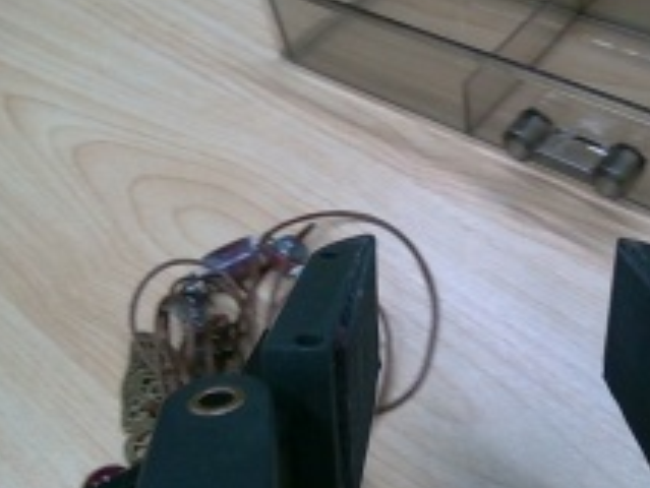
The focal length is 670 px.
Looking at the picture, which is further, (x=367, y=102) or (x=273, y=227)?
(x=367, y=102)

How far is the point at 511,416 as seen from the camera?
134 mm

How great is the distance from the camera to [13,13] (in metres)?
0.293

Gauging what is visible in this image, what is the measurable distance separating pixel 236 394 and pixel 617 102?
11.5 centimetres

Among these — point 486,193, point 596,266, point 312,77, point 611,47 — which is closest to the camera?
point 596,266

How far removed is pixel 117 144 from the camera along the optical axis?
222 mm

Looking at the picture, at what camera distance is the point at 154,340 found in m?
0.167

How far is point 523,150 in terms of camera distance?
0.161 metres

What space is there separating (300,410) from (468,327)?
0.085 metres

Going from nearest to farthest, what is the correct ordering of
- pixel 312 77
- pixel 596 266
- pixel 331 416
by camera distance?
pixel 331 416, pixel 596 266, pixel 312 77

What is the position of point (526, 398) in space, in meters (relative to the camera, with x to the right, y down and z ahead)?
(0.043, 0.033, 0.135)

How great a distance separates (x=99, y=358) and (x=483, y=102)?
4.56 inches

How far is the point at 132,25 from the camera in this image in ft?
0.879

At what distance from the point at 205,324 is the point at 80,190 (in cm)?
7.7

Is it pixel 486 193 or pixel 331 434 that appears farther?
pixel 486 193

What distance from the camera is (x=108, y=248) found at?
0.193 m

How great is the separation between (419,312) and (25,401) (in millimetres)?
93

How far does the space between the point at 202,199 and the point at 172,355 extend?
5.2cm

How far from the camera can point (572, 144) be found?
0.513ft

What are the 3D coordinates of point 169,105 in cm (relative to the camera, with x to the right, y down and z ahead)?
(-4.9, -4.5, 23.1)

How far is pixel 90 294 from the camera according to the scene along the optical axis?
18.3cm

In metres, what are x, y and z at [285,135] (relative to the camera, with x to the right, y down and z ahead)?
(-0.011, -0.033, 0.208)

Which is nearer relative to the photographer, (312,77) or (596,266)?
(596,266)
